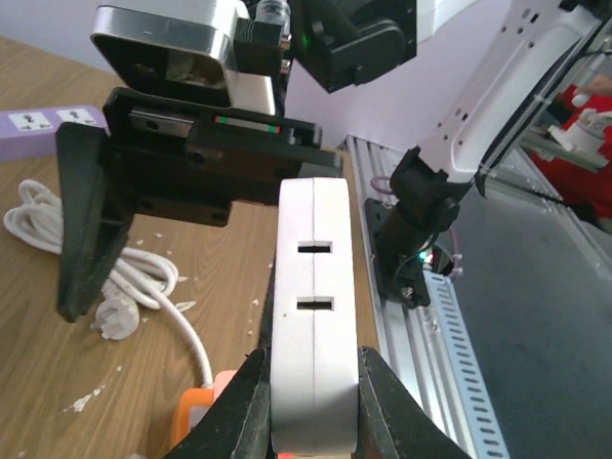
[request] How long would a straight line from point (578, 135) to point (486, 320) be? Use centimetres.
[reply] 112.2 centimeters
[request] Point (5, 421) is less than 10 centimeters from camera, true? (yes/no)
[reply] no
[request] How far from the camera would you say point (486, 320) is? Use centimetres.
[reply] 53.2 centimeters
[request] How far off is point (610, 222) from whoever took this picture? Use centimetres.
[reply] 157.4 centimeters
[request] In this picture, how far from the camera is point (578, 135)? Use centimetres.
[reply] 131.8 centimeters
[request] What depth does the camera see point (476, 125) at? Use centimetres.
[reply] 41.9 centimeters
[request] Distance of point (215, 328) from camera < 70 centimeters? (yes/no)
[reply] yes
